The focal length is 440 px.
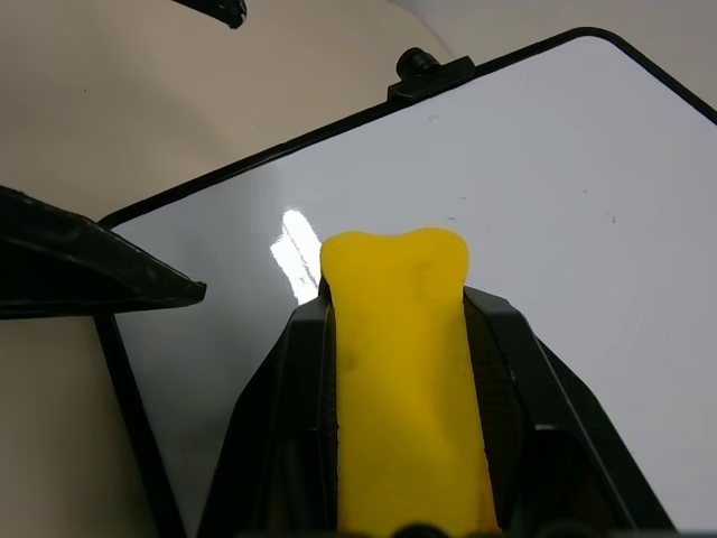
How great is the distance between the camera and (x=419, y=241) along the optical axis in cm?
9.9

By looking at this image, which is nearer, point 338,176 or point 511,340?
point 511,340

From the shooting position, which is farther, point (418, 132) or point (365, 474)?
point (418, 132)

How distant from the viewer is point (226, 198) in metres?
0.13

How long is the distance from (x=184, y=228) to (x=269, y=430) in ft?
0.27

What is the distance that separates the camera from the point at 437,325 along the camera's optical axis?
3.52 inches

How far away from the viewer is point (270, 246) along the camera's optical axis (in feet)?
0.41

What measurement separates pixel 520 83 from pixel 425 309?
10.9 cm

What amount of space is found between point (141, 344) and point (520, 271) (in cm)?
10.3

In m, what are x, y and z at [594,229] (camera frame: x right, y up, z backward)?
(0.074, 0.012, -0.135)

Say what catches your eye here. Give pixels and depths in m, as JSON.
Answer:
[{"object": "yellow eraser", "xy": [406, 369], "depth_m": 0.084}]

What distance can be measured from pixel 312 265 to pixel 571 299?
0.07 m

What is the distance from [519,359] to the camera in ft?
0.23

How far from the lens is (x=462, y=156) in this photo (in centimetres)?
14.4

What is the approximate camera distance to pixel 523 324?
0.256 ft

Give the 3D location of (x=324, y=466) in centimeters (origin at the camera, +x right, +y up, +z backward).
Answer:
(-0.4, -2.8, -6.1)

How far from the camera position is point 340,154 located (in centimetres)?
14.0

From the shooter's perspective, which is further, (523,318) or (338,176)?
(338,176)
